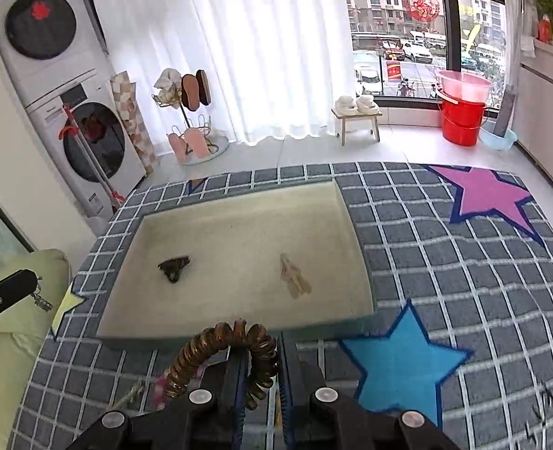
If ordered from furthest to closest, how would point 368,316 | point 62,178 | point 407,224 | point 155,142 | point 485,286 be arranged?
point 155,142 → point 62,178 → point 407,224 → point 485,286 → point 368,316

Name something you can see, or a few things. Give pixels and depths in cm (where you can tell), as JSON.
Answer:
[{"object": "dark hair clip", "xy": [174, 267], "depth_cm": 32.6}, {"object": "grey checked tablecloth", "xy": [430, 250], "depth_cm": 29.8}, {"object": "pale beige clip", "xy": [294, 278], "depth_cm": 29.9}, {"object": "pink-and-yellow beaded bracelet", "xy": [161, 387]}, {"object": "brown beaded bracelet", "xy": [221, 344]}]

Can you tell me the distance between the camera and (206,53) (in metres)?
1.562

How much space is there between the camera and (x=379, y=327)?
242 mm

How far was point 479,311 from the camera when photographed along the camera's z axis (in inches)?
8.98

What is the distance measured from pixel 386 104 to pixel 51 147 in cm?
201.2

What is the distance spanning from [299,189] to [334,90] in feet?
5.064

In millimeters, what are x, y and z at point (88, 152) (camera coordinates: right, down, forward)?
(-838, -367, 1067)

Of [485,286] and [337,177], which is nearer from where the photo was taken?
[485,286]

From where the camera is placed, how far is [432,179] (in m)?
0.399

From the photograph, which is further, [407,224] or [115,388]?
[407,224]

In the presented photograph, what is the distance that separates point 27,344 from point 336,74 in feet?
6.221

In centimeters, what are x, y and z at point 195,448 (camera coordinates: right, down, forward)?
(-1.9, 5.4, 5.1)

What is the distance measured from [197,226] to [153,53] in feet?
5.992

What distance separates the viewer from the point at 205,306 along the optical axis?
290 millimetres

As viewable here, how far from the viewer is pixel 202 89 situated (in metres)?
1.621

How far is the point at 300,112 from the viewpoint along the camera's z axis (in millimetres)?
1780

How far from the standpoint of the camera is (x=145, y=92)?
174.9 cm
